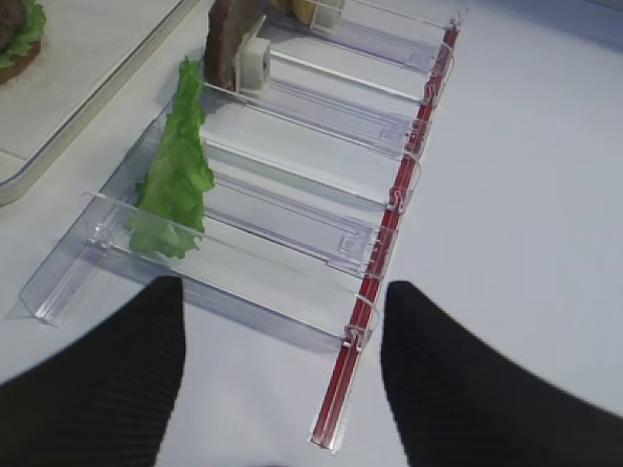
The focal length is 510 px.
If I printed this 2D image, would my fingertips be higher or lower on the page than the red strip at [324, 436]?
Higher
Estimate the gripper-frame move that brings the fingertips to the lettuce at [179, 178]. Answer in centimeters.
5.8 centimeters to the left, 2.1 centimeters down, 15.3 centimeters forward
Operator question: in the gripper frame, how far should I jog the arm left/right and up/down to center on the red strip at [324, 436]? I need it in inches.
0.7 inches to the right, 5.7 inches down
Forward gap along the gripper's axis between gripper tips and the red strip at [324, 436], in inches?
Roughly 3.9 inches
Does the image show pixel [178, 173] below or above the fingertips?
Above
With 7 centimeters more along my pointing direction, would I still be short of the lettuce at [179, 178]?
Yes
